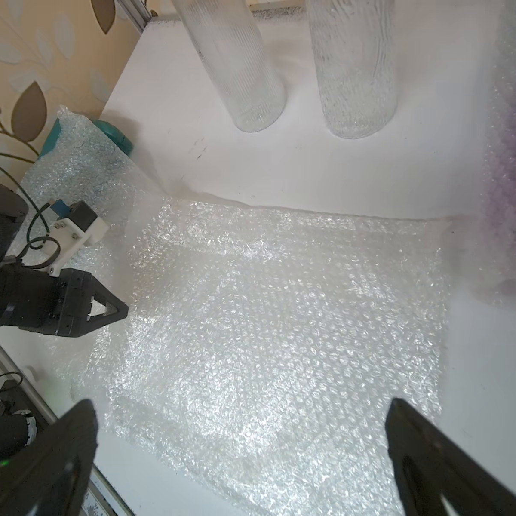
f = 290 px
The distance between the lens and the bubble wrap near (282, 325) is 32.3 centimetres.
Compared with the jaws, the bubble wrap near (282, 325) is off to the right.
